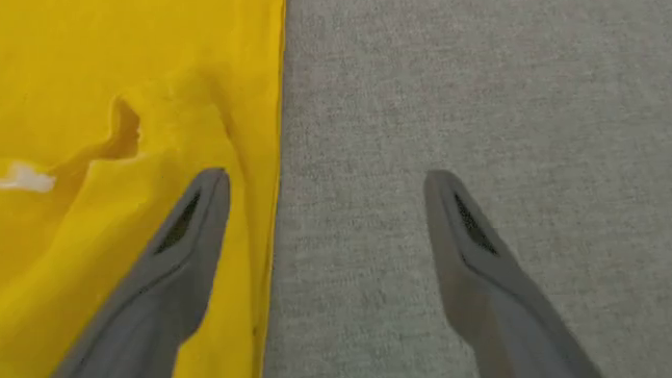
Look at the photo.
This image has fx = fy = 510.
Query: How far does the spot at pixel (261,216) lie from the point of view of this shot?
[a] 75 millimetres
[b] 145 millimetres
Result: b
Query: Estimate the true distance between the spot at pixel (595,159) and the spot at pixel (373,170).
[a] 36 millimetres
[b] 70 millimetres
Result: b
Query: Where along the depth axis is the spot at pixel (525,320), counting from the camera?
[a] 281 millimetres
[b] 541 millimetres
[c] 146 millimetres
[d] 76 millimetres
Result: d
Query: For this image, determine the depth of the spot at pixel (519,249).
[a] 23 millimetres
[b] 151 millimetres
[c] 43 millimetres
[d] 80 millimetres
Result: b
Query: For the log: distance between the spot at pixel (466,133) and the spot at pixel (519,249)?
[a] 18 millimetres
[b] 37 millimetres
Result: b
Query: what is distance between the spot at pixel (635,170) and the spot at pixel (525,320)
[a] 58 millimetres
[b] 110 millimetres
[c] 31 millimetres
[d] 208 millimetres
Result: b
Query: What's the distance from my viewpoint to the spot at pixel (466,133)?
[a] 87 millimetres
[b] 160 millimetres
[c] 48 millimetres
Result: b
